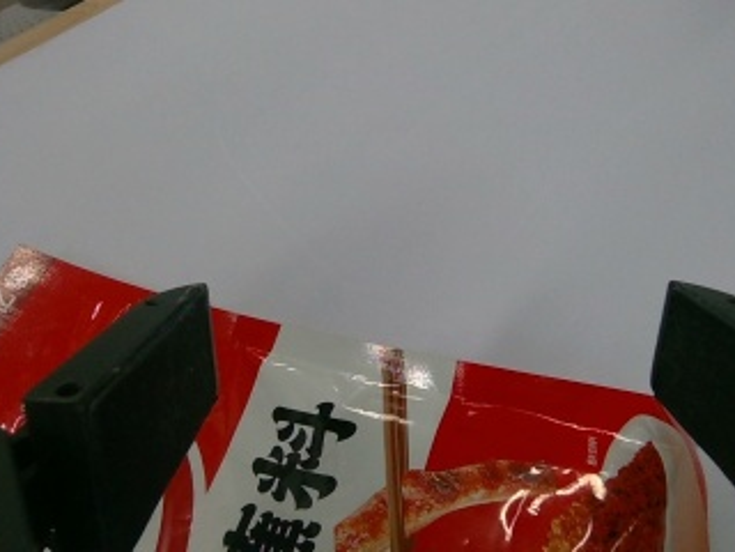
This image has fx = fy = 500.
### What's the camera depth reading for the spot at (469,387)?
13.2 centimetres

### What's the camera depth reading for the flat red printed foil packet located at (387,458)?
12.3 centimetres

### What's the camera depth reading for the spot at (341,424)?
13.3 centimetres

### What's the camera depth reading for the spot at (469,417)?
12.6 centimetres

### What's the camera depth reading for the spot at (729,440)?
7.6 centimetres

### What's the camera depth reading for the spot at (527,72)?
21.8 centimetres

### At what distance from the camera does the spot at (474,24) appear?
24.7 centimetres

